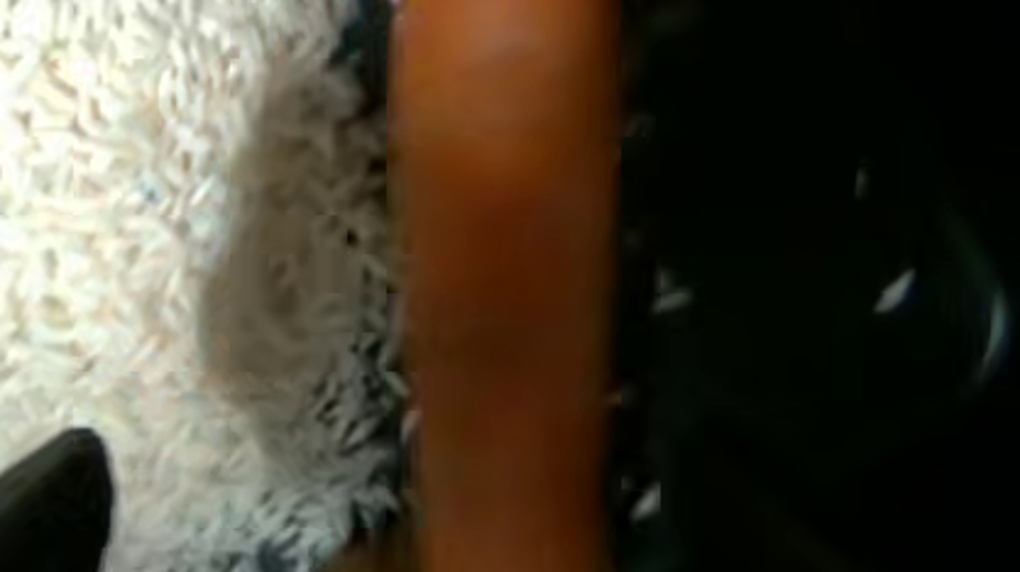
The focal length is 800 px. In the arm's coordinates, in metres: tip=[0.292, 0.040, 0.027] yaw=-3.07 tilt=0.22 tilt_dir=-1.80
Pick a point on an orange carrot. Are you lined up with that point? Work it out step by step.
Orange carrot: at (497, 257)
Where the gripper would land: (373, 354)
Gap right in the image: about 0.015 m
Gap up in the image: about 0.023 m
Image right, in the arm's axes = (cos(yaw), sin(yaw)) = (cos(-3.07), sin(-3.07)) = (-0.997, -0.072)
Image up, in the arm's axes = (-sin(yaw), cos(yaw)) = (0.072, -0.997)
Move = gap right * image right + gap up * image up = 0.015 * (-0.997, -0.072) + 0.023 * (0.072, -0.997) = (-0.013, -0.024) m
Goal = tip + move = (0.292, 0.040) + (-0.013, -0.024) = (0.279, 0.016) m
Length of the move = sqrt((-0.013)^2 + (-0.024)^2) = 0.027 m
Lined up (within 0.02 m)? 0.027 >= 0.02, so no
